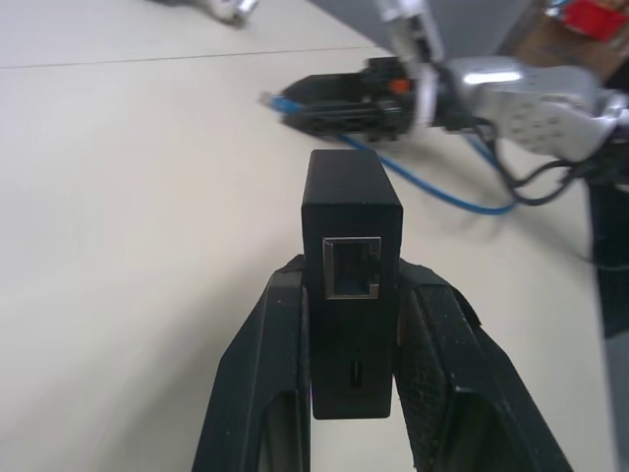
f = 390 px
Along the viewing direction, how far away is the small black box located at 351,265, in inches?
approx. 3.0 in

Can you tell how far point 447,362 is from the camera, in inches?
approx. 2.4 in

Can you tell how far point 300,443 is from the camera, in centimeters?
approx. 6.4 cm

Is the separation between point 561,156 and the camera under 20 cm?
no

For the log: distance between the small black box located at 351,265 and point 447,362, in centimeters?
approx. 2.5 cm

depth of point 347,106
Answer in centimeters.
approx. 30.0 cm

